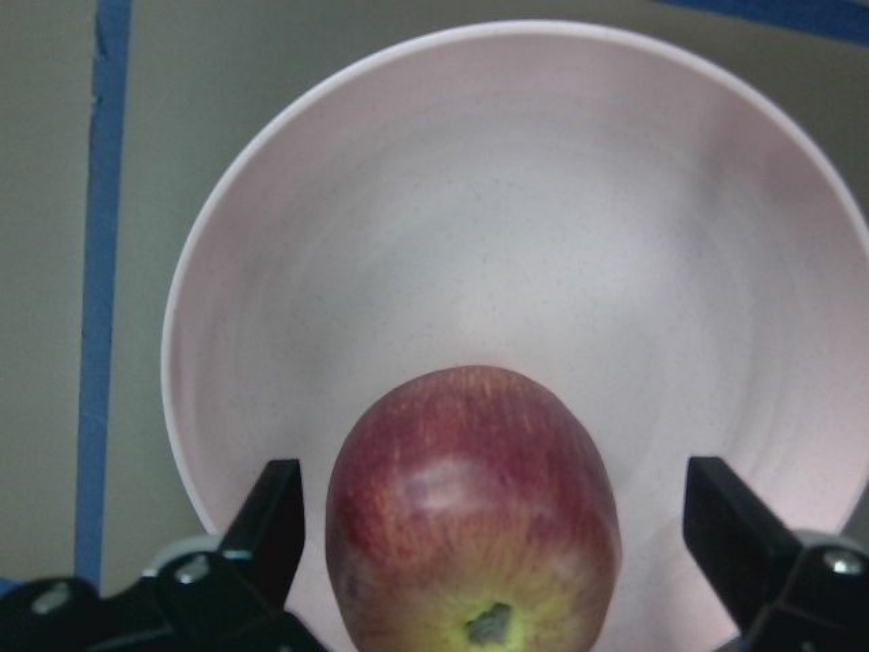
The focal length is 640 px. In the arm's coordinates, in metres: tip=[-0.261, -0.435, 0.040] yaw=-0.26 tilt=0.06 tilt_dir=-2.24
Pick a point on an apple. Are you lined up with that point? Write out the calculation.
Apple: at (471, 523)
Where the gripper would land: (491, 477)
Gap right in the image ≈ -0.005 m
Gap up in the image ≈ 0.004 m
Image right, in the arm's axes = (cos(yaw), sin(yaw)) = (cos(-0.26), sin(-0.26)) = (0.966, -0.257)
Image up, in the arm's axes = (-sin(yaw), cos(yaw)) = (0.257, 0.966)
Move = gap right * image right + gap up * image up = -0.005 * (0.966, -0.257) + 0.004 * (0.257, 0.966) = (-0.004, 0.005) m
Target = tip + move = (-0.261, -0.435) + (-0.004, 0.005) = (-0.265, -0.430) m
Distance to move = sqrt((-0.004)^2 + 0.005^2) = 0.006 m
Lined up (within 0.02 m)? 0.006 < 0.02, so yes
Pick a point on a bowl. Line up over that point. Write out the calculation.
Bowl: at (565, 204)
Where the gripper would land: (491, 477)
Gap right in the image ≈ 0.021 m
Gap up in the image ≈ 0.064 m
Image right, in the arm's axes = (cos(yaw), sin(yaw)) = (cos(-0.26), sin(-0.26)) = (0.966, -0.257)
Image up, in the arm's axes = (-sin(yaw), cos(yaw)) = (0.257, 0.966)
Move = gap right * image right + gap up * image up = 0.021 * (0.966, -0.257) + 0.064 * (0.257, 0.966) = (0.037, 0.056) m
Target = tip + move = (-0.261, -0.435) + (0.037, 0.056) = (-0.224, -0.379) m
Distance to move = sqrt(0.037^2 + 0.056^2) = 0.067 m
Lined up already (within 0.02 m)? 0.067 >= 0.02, so no
